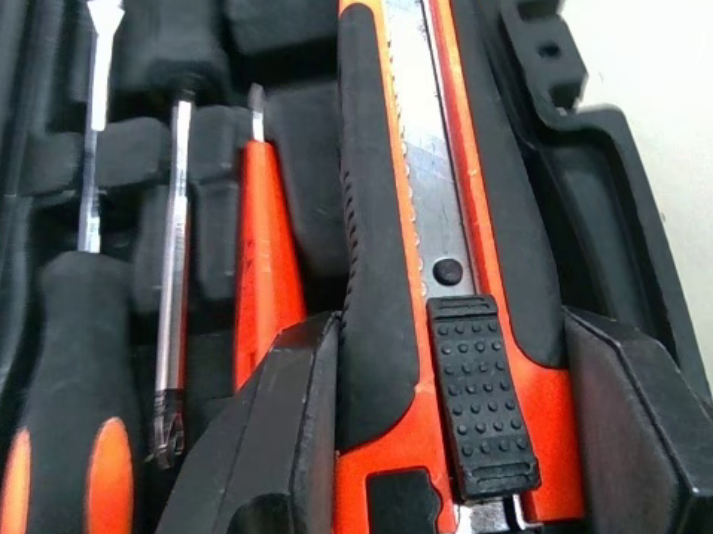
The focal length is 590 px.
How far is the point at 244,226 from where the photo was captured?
0.425 ft

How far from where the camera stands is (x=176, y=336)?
0.124 metres

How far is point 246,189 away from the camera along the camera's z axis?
13.3cm

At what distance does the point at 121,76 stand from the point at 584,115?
119 mm

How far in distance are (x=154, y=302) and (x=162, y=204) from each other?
24mm

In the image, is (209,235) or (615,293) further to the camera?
(209,235)

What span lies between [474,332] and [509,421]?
0.63 inches

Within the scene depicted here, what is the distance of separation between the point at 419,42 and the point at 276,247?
0.197ft

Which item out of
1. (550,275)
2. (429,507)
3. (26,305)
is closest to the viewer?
(429,507)

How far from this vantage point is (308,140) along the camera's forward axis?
13.4 centimetres

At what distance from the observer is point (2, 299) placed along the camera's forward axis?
13.2 cm

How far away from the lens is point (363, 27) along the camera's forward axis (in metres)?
0.136

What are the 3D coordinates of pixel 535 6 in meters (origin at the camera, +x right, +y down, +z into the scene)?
(0.042, -0.062, 0.139)

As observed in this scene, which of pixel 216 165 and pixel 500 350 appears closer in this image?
pixel 500 350

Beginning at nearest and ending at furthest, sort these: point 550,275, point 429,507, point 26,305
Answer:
point 429,507 → point 550,275 → point 26,305

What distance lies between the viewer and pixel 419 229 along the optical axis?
0.112m

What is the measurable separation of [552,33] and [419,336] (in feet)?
0.272

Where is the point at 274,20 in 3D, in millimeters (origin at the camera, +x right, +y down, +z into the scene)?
(-21, -64, 158)

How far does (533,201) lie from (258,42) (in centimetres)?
8.8

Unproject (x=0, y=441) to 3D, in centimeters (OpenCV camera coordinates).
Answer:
(-7.0, 3.4, 11.8)

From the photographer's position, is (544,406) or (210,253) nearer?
(544,406)

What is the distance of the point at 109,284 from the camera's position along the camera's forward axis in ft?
0.427

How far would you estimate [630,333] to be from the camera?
3.38 inches
